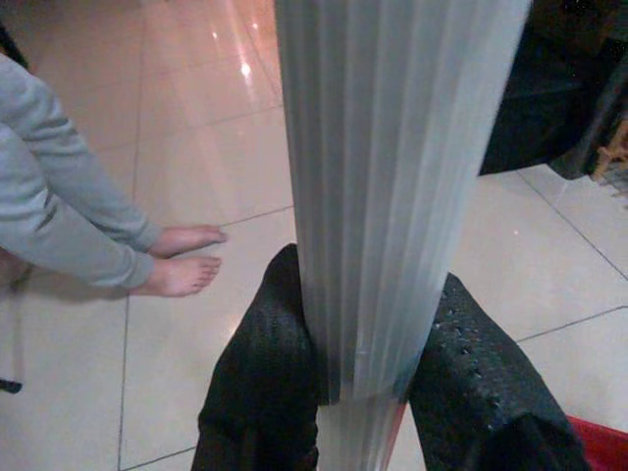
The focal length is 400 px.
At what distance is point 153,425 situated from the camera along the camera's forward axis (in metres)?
0.774

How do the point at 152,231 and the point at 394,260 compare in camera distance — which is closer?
the point at 394,260

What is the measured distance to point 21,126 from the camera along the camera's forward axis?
708 mm

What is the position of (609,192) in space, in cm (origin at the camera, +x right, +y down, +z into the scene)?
(73.6, -10.3, 100.7)

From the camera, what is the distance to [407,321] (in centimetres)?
6.1

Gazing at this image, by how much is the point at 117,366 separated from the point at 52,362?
6.38 inches

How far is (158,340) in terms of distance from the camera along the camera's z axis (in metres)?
0.891

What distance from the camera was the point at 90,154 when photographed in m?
0.835

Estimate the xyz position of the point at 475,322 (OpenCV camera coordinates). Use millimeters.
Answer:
(26, 14, 65)

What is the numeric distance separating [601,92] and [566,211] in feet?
0.909

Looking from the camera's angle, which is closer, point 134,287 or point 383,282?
point 383,282

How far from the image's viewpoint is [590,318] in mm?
811

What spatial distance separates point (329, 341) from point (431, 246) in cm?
2.4

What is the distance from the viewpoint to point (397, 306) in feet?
0.191

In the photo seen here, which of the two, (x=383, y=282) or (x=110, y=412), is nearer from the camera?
(x=383, y=282)

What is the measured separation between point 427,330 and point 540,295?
36.08 inches

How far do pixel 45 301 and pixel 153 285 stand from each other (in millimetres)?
327

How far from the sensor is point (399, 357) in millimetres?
66

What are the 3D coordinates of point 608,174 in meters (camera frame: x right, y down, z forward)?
(0.764, -0.156, 1.048)

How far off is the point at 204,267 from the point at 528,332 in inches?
28.42

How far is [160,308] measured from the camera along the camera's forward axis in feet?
3.096
